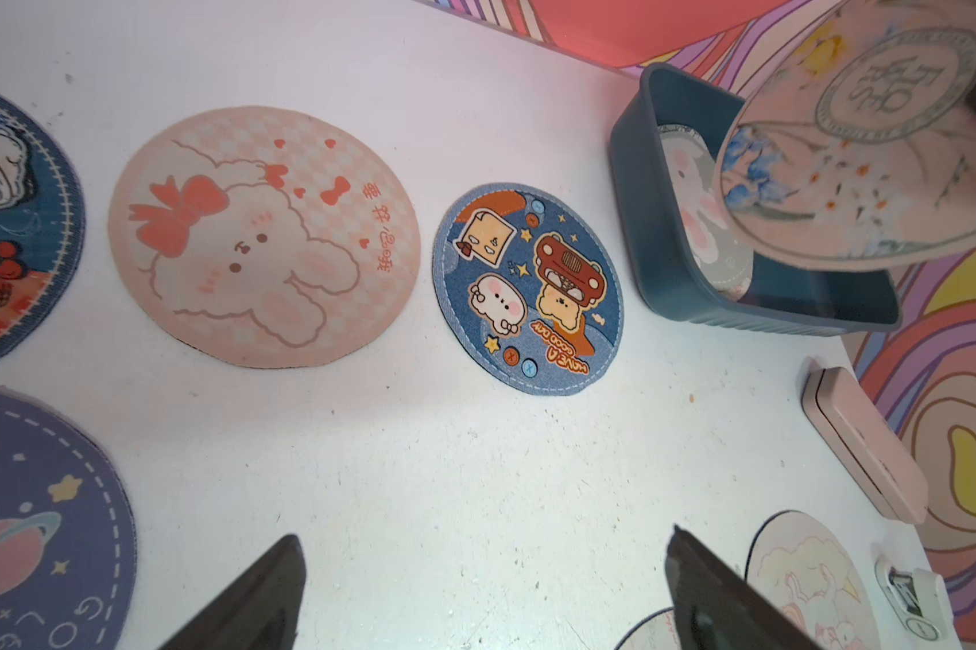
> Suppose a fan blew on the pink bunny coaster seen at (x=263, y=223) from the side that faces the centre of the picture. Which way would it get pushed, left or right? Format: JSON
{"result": "left"}
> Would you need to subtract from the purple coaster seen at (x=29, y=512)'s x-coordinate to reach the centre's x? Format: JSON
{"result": "no"}
